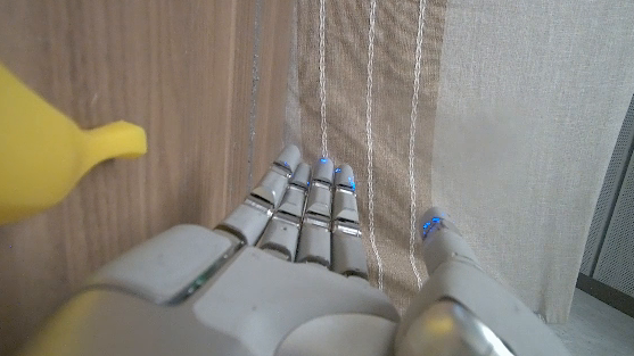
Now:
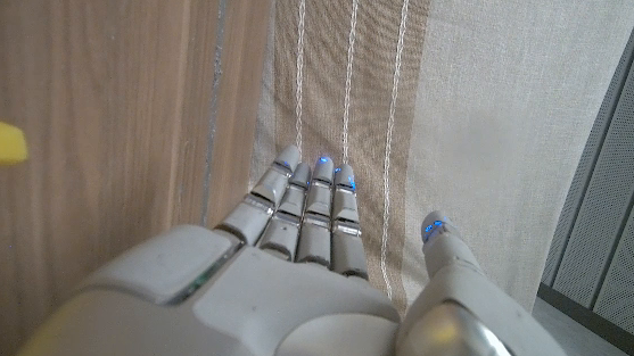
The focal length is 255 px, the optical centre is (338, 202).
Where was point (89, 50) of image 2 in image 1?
[172, 64]
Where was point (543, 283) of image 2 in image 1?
[582, 273]
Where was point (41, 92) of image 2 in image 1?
[144, 101]
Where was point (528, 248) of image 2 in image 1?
[565, 234]
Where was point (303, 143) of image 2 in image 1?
[328, 142]
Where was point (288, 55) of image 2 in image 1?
[311, 58]
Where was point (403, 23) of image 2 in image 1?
[422, 15]
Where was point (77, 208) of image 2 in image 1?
[165, 200]
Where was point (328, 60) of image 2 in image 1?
[349, 60]
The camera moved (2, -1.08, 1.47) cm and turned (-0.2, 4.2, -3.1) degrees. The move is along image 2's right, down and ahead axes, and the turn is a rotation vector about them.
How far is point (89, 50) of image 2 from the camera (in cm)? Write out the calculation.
Match in image 1: (172, 64)
Lens distortion: small, but non-square pixels can throw off triangulation
Estimated depth ≈ 12.6 cm
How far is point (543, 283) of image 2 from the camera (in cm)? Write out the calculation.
Match in image 1: (582, 273)
Lens distortion: small
Without the rotation = (582, 273) rotated by (0.2, -4.2, 3.1) degrees = (544, 279)
Disparity in y = 279 - 283 = -4 px, too small to triangulate
Estimated depth ≈ 128.3 cm
